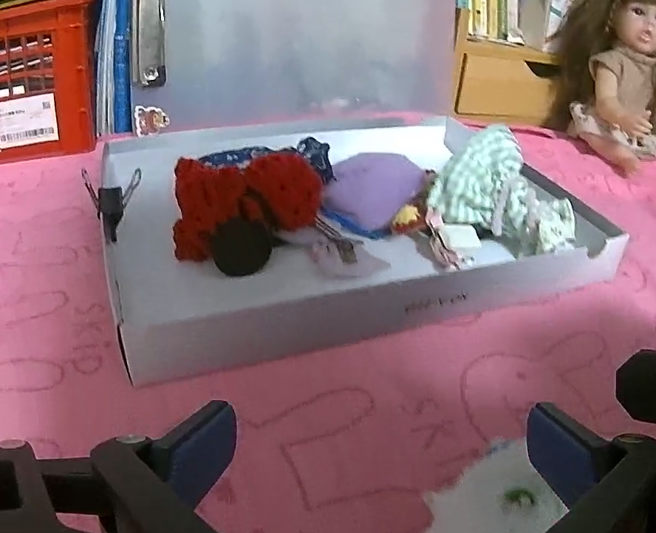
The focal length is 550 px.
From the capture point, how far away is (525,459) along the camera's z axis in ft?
0.530

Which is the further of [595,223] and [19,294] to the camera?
[595,223]

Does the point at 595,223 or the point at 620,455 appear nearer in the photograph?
the point at 620,455

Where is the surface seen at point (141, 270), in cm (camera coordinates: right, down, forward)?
(-10.6, 0.2, 29.9)

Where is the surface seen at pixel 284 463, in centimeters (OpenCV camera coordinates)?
(-1.8, 7.6, 20.4)

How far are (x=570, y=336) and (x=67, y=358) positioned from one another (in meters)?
0.260

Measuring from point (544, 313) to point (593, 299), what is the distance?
4.3 centimetres

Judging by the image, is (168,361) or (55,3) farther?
(55,3)

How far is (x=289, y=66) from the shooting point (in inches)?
19.52

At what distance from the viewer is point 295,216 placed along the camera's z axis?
1.010 ft

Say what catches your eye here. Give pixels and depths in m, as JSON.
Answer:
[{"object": "shallow white box", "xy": [312, 328], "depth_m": 0.250}, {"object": "translucent clipboard", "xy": [299, 24], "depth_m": 0.481}, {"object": "purple pouch", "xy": [371, 187], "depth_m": 0.356}, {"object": "black binder clip", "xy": [112, 202], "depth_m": 0.304}, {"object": "red crocheted bow", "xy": [240, 195], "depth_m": 0.298}]

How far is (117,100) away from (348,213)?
27.4 cm

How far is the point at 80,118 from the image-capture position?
1.460ft

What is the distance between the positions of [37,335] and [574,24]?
60.3cm

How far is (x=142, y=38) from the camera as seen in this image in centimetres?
42.1

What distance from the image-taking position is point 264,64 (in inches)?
19.07

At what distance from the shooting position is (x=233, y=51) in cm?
46.7

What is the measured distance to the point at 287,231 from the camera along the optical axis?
31.8 centimetres
